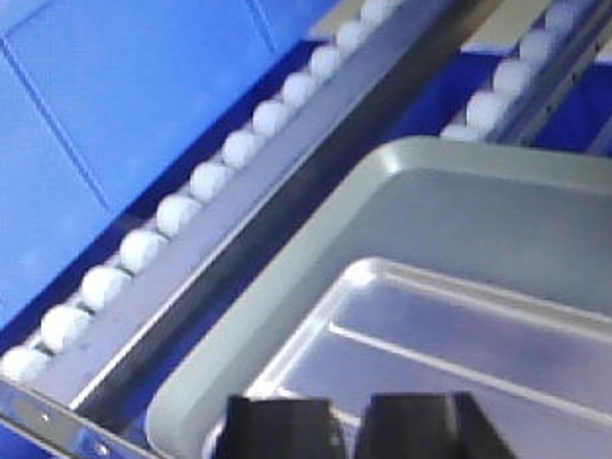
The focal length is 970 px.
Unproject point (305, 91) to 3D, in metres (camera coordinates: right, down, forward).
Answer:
(-0.001, -0.096, 0.672)

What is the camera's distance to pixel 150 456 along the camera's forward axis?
49.6 cm

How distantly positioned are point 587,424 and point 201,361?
20.6cm

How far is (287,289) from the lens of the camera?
0.527m

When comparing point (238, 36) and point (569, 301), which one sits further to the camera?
point (238, 36)

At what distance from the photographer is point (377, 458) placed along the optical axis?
9.9 centimetres

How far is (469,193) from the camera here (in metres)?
0.530

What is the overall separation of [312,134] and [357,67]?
3.09 inches

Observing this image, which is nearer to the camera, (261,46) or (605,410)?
(605,410)

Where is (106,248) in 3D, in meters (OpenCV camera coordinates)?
(-0.130, 0.012, 0.642)

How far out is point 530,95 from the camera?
62.6 centimetres

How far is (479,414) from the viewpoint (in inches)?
4.18

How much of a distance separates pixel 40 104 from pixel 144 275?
118 mm

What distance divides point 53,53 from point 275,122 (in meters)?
0.158

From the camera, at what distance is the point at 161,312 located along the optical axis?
1.914 ft

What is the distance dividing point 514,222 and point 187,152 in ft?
1.014

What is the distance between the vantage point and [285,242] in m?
0.602

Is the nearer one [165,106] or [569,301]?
[569,301]

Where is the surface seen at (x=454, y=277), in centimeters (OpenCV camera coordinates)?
(7.4, 2.4, 48.3)

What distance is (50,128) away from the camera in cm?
57.3

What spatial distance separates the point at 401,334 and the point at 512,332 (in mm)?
55
